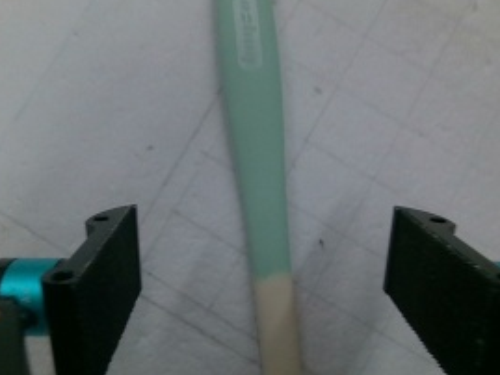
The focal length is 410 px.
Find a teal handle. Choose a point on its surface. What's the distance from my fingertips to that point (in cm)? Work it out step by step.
Where the fingertips would meet: at (259, 240), depth ≈ 11.4 cm
Teal handle: at (246, 17), depth ≈ 12.8 cm
Ahead = object depth - fingertip depth = 12.8 - 11.4 = 1.4 cm
Right of the fingertips ≈ -0.3 cm
Down from the fingertips ≈ -7.0 cm
Total distance = √(ahead² + right² + down²) = √(1.4² + (-0.3)² + (-7.0)²) = 7.1 cm
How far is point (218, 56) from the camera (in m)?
0.126
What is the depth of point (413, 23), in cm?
12.8
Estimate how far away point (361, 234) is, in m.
0.122
